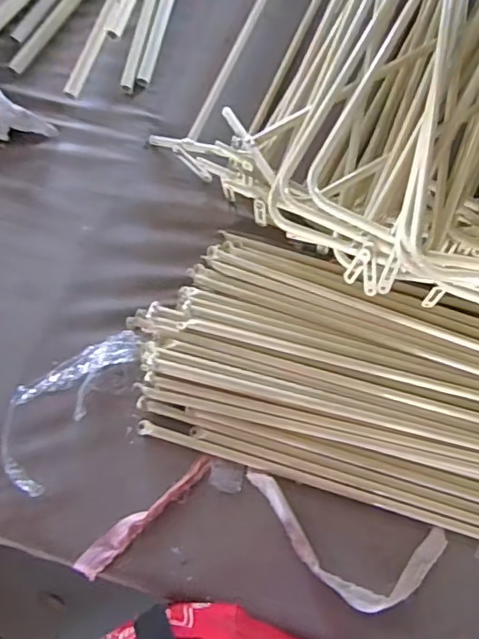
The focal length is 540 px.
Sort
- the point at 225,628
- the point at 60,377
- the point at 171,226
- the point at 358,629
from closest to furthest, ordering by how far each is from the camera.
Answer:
1. the point at 225,628
2. the point at 358,629
3. the point at 60,377
4. the point at 171,226

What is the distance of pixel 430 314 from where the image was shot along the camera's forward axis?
2.408ft

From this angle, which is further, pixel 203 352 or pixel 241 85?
pixel 241 85

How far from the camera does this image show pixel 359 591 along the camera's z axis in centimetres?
65.2

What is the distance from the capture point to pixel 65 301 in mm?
787

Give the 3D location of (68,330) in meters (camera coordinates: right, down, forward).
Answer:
(-0.232, 0.017, 0.784)

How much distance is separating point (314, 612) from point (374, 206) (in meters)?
0.515

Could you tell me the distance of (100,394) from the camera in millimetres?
749

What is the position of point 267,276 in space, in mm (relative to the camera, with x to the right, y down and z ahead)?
(43, -60, 788)

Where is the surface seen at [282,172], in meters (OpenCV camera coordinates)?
(0.059, -0.189, 0.715)

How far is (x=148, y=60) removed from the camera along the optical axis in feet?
2.967

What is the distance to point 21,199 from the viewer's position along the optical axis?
0.836 m

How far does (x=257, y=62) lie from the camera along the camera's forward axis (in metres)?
0.916

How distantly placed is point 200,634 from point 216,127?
67.9cm

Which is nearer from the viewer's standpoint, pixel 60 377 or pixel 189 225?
pixel 60 377

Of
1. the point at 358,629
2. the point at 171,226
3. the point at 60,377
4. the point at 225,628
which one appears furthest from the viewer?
the point at 171,226

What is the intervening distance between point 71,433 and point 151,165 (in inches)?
16.25

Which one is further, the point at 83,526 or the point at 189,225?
the point at 189,225

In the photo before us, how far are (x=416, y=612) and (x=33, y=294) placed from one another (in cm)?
65.5

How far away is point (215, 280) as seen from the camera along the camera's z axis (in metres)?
0.778

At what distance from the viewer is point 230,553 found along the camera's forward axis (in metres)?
0.684

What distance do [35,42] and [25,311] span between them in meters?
0.459

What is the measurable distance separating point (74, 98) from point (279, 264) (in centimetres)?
40.6
